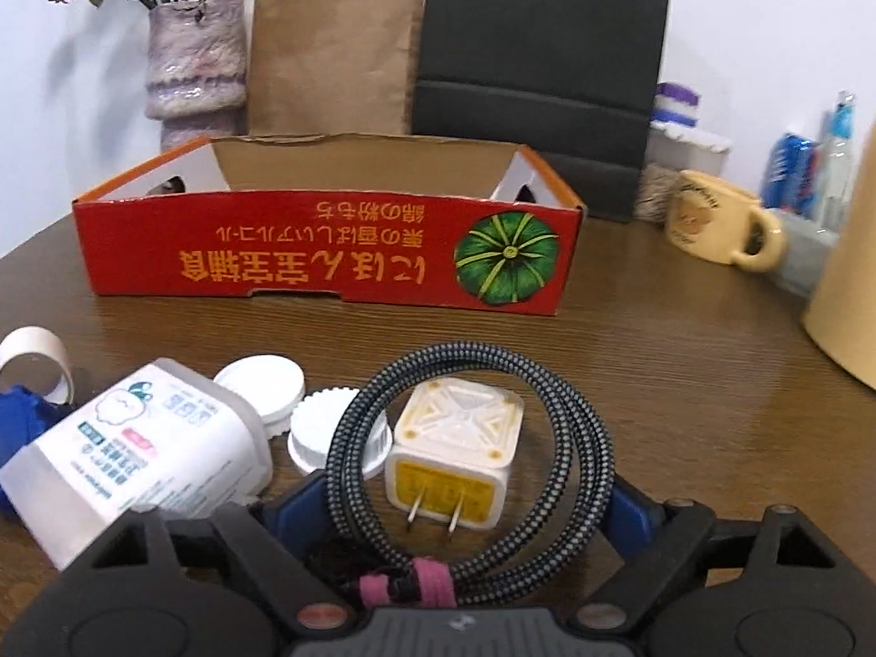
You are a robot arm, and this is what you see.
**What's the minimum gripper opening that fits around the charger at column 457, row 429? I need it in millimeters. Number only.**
38

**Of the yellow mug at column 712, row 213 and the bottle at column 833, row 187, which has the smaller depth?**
yellow mug

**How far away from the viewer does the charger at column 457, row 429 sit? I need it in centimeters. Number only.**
15.3

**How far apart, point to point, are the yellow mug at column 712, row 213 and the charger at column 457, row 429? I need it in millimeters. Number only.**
400

